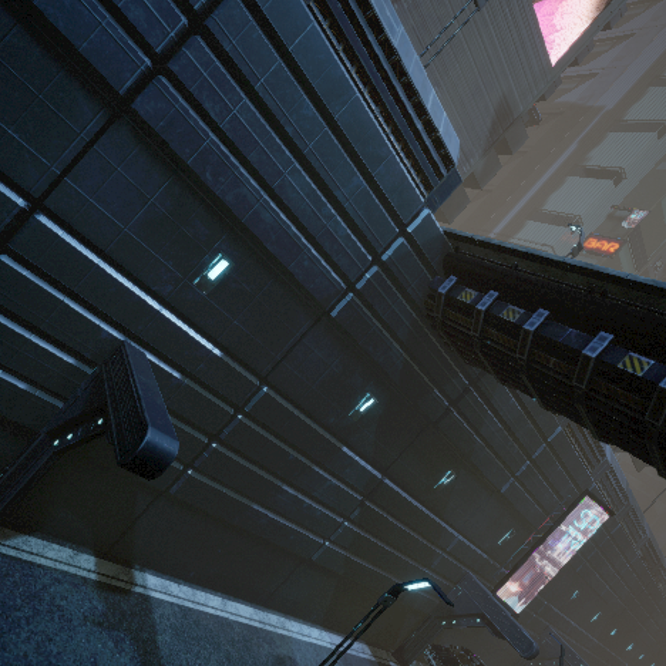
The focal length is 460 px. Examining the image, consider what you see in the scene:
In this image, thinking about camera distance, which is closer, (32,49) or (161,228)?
(32,49)

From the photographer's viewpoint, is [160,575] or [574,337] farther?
[160,575]

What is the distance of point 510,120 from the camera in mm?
26082

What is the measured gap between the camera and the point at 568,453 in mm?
19847

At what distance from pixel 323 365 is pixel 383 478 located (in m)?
5.19

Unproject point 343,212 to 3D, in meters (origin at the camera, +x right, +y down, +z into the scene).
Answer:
(0.21, -2.69, 10.55)

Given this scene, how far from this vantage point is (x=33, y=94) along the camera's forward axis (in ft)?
23.7

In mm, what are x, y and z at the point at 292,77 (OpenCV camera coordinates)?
(-806, -4841, 8954)

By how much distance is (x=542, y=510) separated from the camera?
21.2m

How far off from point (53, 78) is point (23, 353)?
476cm

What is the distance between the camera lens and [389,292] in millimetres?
11945

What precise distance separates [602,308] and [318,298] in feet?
18.9

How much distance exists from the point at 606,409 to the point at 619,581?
28914 millimetres

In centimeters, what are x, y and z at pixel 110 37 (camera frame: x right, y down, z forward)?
(-357, -468, 731)

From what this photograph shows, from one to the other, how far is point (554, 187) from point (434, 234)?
4407cm

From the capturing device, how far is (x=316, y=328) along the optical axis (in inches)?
453

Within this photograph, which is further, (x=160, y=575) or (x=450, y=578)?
(x=450, y=578)

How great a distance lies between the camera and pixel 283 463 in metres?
12.3

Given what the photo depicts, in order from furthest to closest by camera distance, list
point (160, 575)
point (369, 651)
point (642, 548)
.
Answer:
point (642, 548)
point (369, 651)
point (160, 575)

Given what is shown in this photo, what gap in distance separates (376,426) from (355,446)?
0.89m

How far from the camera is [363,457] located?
47.4 ft

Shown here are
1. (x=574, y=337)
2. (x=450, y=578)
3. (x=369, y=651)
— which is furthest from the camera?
(x=450, y=578)

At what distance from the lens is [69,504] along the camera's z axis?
32.5 ft
